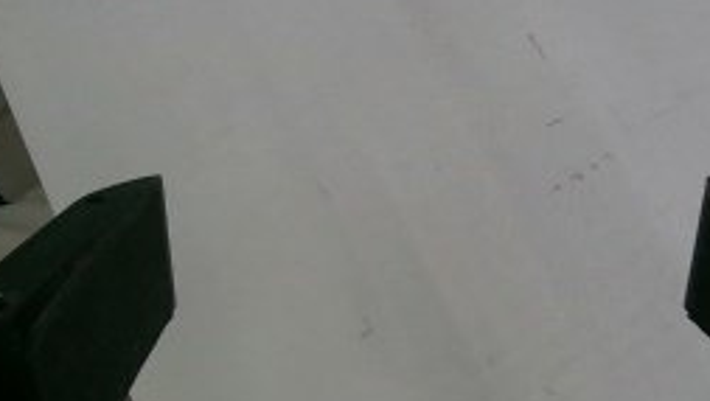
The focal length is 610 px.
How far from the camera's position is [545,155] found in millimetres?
278

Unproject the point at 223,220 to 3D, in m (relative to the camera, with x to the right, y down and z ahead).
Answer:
(-0.060, 0.009, 0.280)

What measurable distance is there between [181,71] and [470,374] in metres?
0.20

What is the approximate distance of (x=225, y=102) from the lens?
29.3 centimetres

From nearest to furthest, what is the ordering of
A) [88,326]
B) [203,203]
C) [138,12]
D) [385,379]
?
[88,326] < [385,379] < [203,203] < [138,12]

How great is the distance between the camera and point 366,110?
288 mm

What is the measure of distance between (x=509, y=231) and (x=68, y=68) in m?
0.23

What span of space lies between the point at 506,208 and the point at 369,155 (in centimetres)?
6.7

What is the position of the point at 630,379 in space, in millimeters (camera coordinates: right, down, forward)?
(115, 75, 254)

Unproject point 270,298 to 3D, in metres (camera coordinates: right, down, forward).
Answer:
(-0.036, 0.043, 0.270)

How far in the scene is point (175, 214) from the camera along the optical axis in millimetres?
282

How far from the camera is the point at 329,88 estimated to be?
0.29 m

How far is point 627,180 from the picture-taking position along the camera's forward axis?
0.27 metres

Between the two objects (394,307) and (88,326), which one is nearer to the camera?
(88,326)

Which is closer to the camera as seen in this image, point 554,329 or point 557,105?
point 554,329

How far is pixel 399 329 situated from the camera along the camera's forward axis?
0.26m

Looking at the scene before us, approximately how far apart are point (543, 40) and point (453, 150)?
0.237ft

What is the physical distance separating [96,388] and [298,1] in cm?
25.9

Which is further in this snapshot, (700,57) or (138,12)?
(138,12)

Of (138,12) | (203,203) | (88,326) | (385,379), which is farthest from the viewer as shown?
(138,12)

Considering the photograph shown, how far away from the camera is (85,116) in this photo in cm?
29.5

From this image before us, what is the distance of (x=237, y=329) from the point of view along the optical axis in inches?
10.57

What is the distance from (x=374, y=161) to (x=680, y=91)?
149mm
